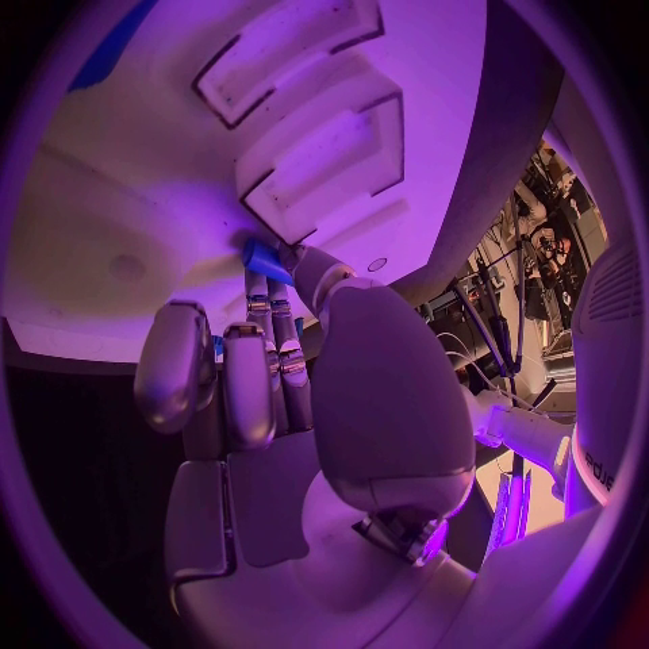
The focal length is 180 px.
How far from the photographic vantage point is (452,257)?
0.918ft

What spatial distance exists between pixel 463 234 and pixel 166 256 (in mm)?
340

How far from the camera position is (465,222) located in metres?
0.180

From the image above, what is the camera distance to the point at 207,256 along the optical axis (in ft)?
0.341

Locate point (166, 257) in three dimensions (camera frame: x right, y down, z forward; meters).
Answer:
(-0.098, -0.034, 0.088)

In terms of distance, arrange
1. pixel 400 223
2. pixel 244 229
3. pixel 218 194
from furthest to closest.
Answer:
pixel 400 223, pixel 244 229, pixel 218 194

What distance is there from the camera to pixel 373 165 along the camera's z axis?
0.261 ft

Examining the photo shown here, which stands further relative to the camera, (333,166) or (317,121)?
(333,166)

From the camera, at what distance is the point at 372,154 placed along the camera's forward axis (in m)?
0.079

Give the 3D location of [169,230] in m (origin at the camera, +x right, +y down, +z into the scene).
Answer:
(-0.084, -0.041, 0.075)

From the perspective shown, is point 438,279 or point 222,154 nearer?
point 222,154

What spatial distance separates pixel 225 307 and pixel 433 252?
277 millimetres

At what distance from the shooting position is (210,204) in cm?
7.7

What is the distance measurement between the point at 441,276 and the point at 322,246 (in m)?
0.372

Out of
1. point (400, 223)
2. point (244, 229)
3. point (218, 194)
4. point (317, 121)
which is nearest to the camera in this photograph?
point (317, 121)

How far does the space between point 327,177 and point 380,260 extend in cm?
11.1

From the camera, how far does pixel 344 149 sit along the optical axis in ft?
0.246

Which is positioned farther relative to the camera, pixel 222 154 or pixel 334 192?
pixel 334 192

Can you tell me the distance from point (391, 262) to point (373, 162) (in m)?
0.134

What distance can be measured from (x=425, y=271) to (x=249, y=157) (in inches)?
12.42

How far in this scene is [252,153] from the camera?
62 millimetres

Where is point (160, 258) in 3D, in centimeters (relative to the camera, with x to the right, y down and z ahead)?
(-10.3, -3.3, 8.7)

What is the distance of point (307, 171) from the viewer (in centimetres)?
8.1
